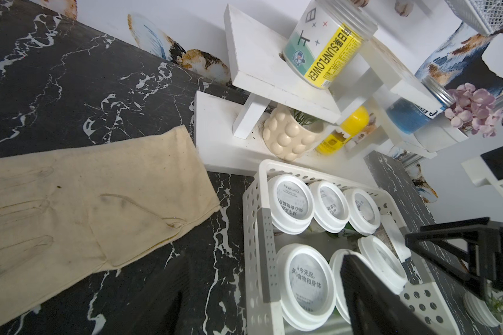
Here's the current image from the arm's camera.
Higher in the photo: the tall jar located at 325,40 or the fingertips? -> the tall jar located at 325,40
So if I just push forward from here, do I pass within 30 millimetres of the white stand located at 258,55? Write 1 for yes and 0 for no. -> 0
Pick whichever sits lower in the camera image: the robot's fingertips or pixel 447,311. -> pixel 447,311
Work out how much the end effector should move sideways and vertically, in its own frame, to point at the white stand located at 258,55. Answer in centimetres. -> left: 1.2 / up: 7.8
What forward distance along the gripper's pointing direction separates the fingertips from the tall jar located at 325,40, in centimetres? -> 19.6
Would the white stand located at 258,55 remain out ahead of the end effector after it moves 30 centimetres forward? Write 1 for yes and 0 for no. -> 0
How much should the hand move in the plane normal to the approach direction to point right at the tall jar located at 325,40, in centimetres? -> right: 6.4 / up: 9.3
